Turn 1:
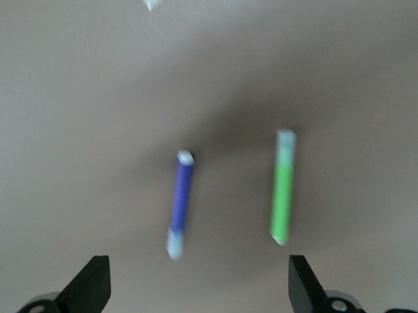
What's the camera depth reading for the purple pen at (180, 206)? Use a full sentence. As far as I can tell, the purple pen at (180, 206) is 332 mm from the camera.
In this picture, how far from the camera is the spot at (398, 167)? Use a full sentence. The spot at (398, 167) is at a depth of 306 mm.
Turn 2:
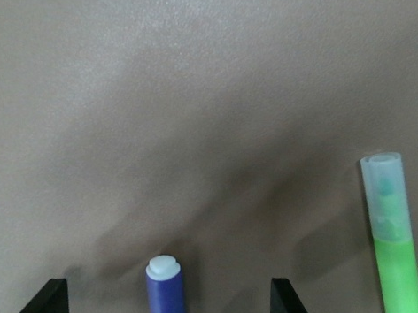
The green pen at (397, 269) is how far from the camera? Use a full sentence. The distance from the camera to the green pen at (397, 269) is 151 mm.
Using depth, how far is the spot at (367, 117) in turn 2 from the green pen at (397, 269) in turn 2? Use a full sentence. Going straight from the spot at (367, 117) in turn 2 to the green pen at (397, 269) in turn 2 covers 67 mm.
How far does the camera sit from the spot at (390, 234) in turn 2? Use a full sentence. The spot at (390, 234) in turn 2 appears at a camera distance of 147 mm.
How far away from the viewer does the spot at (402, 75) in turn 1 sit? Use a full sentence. The distance between the camera and the spot at (402, 75) in turn 1 comes out to 265 mm.
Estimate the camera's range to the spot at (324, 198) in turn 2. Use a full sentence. From where the picture was taken, the spot at (324, 198) in turn 2 is about 150 mm away.
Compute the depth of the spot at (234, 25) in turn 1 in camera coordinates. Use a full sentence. Seen from the camera, the spot at (234, 25) in turn 1 lies at a depth of 253 mm.
